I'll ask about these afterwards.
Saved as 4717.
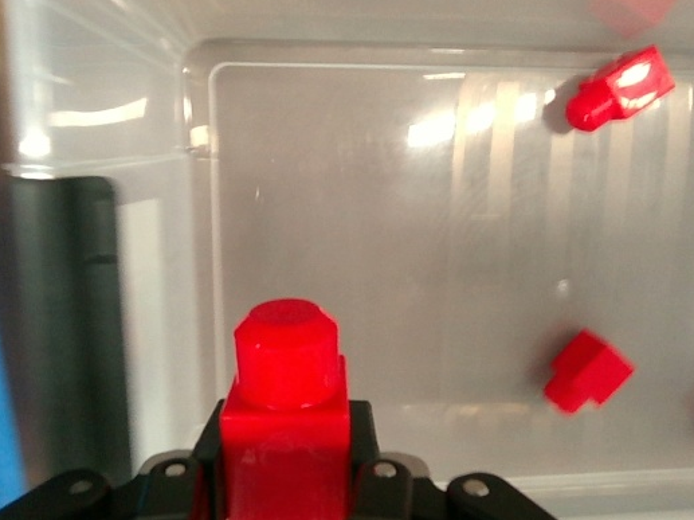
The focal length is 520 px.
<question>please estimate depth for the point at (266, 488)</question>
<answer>about 127 mm</answer>
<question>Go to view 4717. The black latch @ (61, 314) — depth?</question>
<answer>about 174 mm</answer>
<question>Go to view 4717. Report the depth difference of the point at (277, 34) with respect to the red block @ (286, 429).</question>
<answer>about 193 mm</answer>
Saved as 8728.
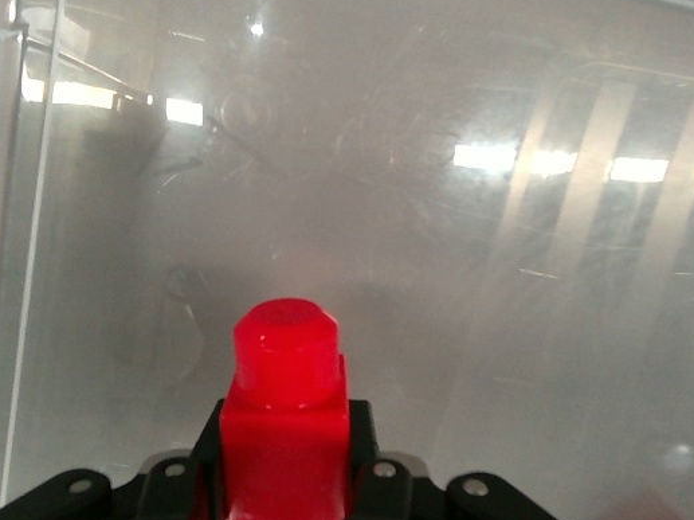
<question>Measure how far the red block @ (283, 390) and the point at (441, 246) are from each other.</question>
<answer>about 84 mm</answer>
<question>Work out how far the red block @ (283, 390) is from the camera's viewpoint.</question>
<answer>about 123 mm</answer>
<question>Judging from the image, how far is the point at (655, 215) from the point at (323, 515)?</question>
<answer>about 147 mm</answer>
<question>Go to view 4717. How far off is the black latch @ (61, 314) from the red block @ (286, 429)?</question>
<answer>about 100 mm</answer>
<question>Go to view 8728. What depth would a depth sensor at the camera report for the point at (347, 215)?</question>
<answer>about 178 mm</answer>
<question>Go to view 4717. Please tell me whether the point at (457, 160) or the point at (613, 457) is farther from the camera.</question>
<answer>the point at (613, 457)</answer>
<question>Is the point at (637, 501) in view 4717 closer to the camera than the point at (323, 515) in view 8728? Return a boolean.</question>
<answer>false</answer>
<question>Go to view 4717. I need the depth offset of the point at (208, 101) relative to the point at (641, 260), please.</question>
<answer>about -57 mm</answer>
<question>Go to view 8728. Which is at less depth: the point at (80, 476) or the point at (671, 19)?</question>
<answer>the point at (80, 476)</answer>
